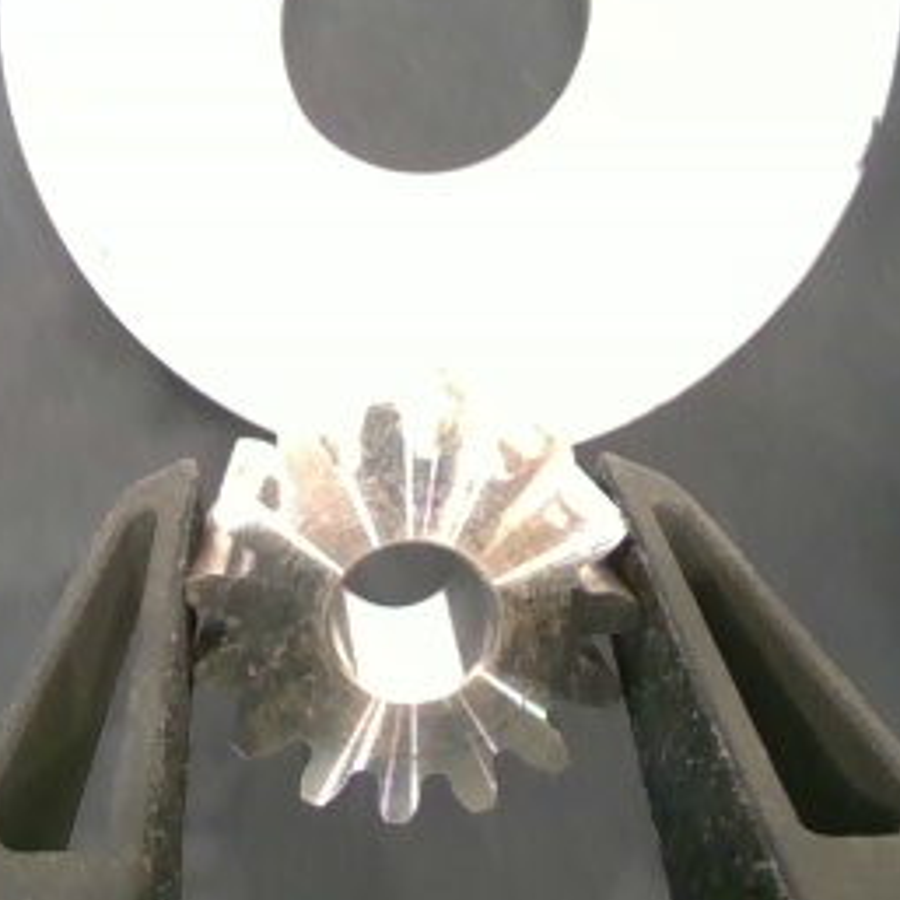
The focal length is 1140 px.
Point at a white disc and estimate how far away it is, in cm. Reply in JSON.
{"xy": [569, 271], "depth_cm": 18.2}
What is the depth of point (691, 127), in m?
0.18
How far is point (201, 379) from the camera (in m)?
0.19
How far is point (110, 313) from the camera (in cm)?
19.8
